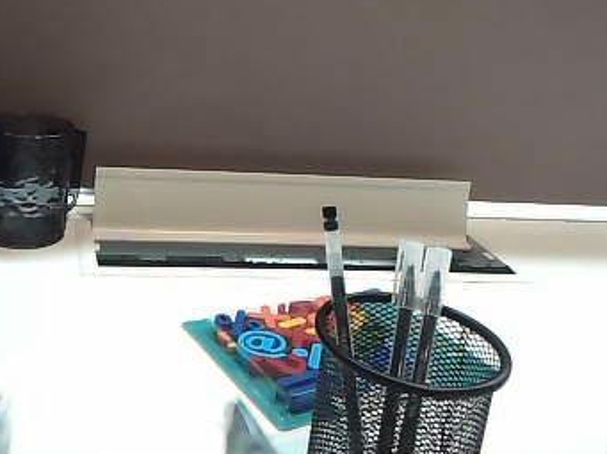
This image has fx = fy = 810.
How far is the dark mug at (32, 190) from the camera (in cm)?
69.3
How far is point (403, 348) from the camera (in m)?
0.406
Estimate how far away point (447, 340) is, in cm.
41.6
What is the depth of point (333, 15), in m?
0.761
